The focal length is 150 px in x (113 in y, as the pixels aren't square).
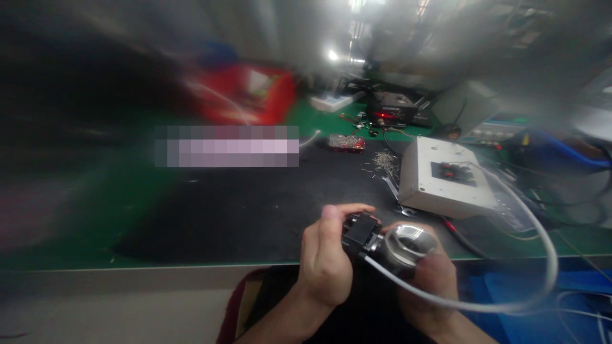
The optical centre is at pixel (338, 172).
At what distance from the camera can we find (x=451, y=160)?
29.0 cm

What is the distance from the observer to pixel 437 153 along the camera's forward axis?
0.302m

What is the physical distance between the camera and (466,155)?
1.011 ft

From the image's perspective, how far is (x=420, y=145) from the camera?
0.315 metres

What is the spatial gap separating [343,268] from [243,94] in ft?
1.793

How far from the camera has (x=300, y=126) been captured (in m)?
0.434

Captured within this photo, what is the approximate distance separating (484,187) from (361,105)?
491 millimetres

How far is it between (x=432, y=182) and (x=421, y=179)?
0.057ft

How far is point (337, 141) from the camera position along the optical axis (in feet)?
1.243

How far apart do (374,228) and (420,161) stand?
19.2cm

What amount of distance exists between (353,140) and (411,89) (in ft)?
1.976

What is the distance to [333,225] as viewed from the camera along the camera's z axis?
0.139 metres

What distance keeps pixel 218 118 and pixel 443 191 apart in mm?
521

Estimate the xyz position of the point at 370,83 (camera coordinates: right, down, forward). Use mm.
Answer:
(153, -562, 714)

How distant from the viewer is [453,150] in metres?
0.317

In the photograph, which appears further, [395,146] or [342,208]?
[395,146]

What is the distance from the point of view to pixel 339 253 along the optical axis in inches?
5.19

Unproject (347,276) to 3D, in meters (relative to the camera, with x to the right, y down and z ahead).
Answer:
(0.008, 0.124, 0.133)

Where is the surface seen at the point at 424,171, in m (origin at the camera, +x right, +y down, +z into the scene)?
(0.150, -0.002, 0.260)
